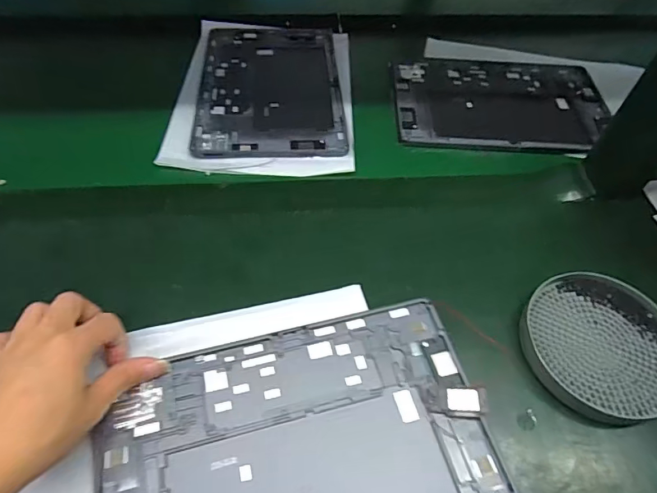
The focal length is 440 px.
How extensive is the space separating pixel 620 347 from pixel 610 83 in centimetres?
38.3

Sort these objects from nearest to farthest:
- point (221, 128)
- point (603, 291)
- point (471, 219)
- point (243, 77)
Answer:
1. point (603, 291)
2. point (471, 219)
3. point (221, 128)
4. point (243, 77)

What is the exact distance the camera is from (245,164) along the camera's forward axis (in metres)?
0.450

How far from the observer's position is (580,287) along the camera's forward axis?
0.369 metres

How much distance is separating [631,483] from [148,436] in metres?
0.321

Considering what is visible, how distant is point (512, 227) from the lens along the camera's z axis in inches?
16.62

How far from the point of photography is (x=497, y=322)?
0.354m

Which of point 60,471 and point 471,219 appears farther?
point 471,219

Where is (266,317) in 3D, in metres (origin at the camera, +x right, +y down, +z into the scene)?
(-0.049, 0.056, 0.348)

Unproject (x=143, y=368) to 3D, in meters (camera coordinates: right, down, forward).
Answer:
(-0.128, 0.084, 0.303)

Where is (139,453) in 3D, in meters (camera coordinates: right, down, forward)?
(-0.123, 0.134, 0.285)

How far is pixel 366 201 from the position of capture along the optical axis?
0.415m

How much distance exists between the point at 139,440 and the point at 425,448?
0.626 ft

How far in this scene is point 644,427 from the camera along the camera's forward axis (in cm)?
31.2

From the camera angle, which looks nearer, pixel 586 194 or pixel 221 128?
pixel 586 194

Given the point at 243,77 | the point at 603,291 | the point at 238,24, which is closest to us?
the point at 603,291

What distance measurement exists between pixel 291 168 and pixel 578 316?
29.0 cm

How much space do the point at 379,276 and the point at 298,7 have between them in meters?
0.904

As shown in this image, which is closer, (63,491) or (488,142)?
(63,491)

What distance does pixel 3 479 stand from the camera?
0.217 meters

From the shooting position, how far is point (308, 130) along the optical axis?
1.598 feet

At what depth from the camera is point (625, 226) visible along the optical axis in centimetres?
42.9

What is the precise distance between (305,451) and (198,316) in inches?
5.25
